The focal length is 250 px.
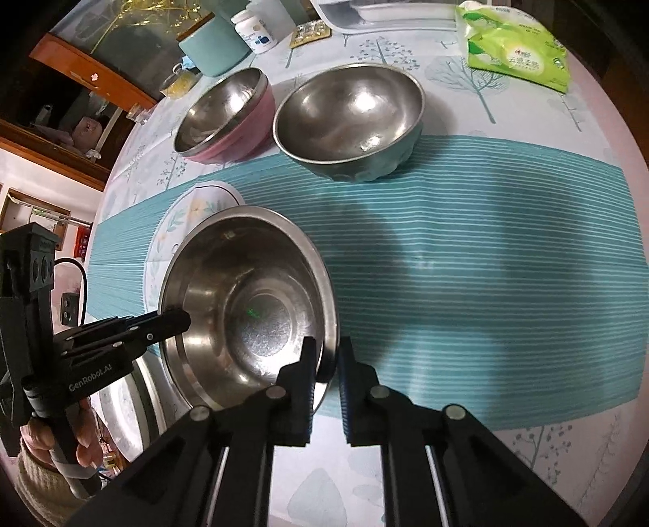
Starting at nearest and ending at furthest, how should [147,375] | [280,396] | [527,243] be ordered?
[280,396] → [527,243] → [147,375]

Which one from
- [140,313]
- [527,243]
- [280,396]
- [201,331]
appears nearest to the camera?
[280,396]

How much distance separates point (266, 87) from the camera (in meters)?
0.174

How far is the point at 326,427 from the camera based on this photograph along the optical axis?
0.163 metres

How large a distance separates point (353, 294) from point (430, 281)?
0.054 metres

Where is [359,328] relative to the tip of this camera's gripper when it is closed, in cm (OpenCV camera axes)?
(2.2, -0.3, 3.9)

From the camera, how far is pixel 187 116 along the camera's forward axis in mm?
212

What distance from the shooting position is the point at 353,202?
0.185 m

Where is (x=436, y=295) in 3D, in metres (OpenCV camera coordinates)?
(0.073, 0.011, 0.153)

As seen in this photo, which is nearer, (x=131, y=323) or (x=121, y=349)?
(x=121, y=349)

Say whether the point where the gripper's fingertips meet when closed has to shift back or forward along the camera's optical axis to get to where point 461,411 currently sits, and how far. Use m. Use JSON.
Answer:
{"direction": "back", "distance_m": 0.065}

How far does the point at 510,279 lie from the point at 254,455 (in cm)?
17.2

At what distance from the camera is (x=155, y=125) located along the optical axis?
0.406 metres

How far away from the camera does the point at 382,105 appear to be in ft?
0.484

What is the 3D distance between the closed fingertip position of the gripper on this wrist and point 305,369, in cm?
3.3

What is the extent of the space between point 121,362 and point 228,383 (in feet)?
0.288

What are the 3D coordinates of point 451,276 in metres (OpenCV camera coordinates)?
(0.084, -0.002, 0.151)

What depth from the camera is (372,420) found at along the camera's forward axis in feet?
0.233

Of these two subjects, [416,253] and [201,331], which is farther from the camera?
[201,331]

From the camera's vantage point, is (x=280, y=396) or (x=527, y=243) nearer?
(x=280, y=396)

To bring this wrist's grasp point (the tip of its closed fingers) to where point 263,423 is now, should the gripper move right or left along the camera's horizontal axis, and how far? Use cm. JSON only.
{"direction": "left", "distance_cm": 2.0}

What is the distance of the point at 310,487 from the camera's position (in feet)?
0.515

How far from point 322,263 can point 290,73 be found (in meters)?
0.308

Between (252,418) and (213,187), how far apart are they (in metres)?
0.261

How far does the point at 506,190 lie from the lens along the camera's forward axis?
14.2 cm

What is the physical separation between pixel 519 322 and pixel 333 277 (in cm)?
13.9

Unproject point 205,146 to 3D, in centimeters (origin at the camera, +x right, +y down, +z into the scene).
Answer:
(-10.6, -11.8, 17.8)
